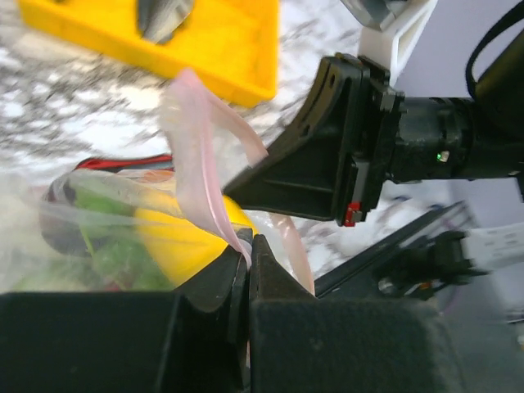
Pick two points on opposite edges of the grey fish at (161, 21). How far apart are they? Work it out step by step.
Actual size ≈ 6.9 cm
Edges: (138, 21), (182, 21)
Size in pixels = 182 − 138 = 44 px
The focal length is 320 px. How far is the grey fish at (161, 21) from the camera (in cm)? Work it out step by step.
Distance = focal length × actual size ÷ size in pixels = 320 × 6.9 ÷ 44 = 50.2 cm
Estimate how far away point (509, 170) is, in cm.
21.0
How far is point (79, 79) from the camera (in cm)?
43.7
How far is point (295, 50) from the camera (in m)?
0.686
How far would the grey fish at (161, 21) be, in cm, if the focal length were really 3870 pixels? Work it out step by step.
Distance = focal length × actual size ÷ size in pixels = 3870 × 6.9 ÷ 44 = 606.9 cm
